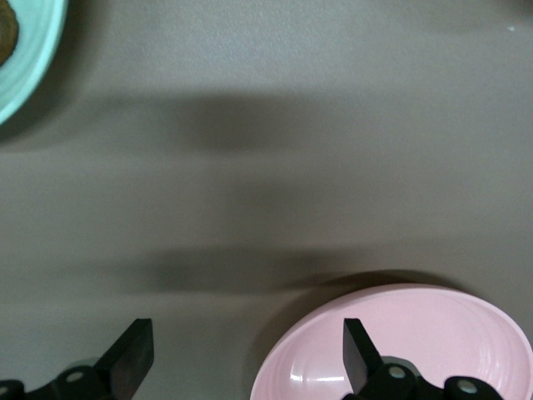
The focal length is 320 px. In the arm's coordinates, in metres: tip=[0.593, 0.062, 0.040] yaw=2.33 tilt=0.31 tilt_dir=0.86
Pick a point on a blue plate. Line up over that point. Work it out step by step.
Blue plate: pixel (39, 17)
Spot straight below the gripper: (250, 272)
Offset right in the picture ≈ -0.087 m
Offset up in the picture ≈ 0.145 m
Picture right, in the arm's axes = (cos(yaw), sin(yaw)) = (cos(2.33), sin(2.33)) = (-0.688, 0.725)
Picture up, in the arm's axes = (-sin(yaw), cos(yaw)) = (-0.725, -0.688)
Move = offset right × picture right + offset up × picture up = -0.087 × (-0.688, 0.725) + 0.145 × (-0.725, -0.688) = (-0.045, -0.163) m
Goal = tip + move = (0.593, 0.062) + (-0.045, -0.163) = (0.548, -0.101) m
Length of the move = √((-0.045)² + (-0.163)²) = 0.169 m
Lined up before moving (within 0.02 m)? 0.169 ≥ 0.02, so no
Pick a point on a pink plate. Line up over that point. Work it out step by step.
Pink plate: pixel (443, 329)
Spot straight below the gripper: (250, 272)
Offset right in the picture ≈ 0.136 m
Offset up in the picture ≈ -0.053 m
Picture right, in the arm's axes = (cos(yaw), sin(yaw)) = (cos(2.33), sin(2.33)) = (-0.688, 0.725)
Picture up, in the arm's axes = (-sin(yaw), cos(yaw)) = (-0.725, -0.688)
Move = offset right × picture right + offset up × picture up = 0.136 × (-0.688, 0.725) + (-0.053) × (-0.725, -0.688) = (-0.055, 0.135) m
Goal = tip + move = (0.593, 0.062) + (-0.055, 0.135) = (0.538, 0.197) m
Length of the move = √((-0.055)² + 0.135²) = 0.146 m
Lined up before moving (within 0.02 m)? 0.146 ≥ 0.02, so no
